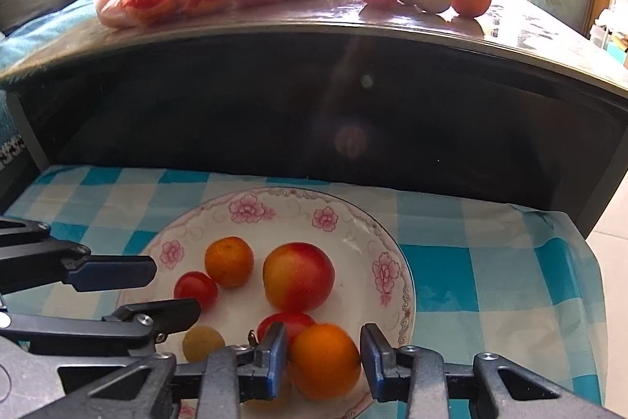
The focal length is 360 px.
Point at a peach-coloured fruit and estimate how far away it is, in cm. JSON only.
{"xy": [297, 272], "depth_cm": 19.0}
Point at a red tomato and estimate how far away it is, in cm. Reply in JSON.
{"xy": [195, 285], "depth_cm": 20.5}
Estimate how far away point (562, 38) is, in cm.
21.7
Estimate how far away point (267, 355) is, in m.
0.102
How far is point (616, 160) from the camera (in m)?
0.204
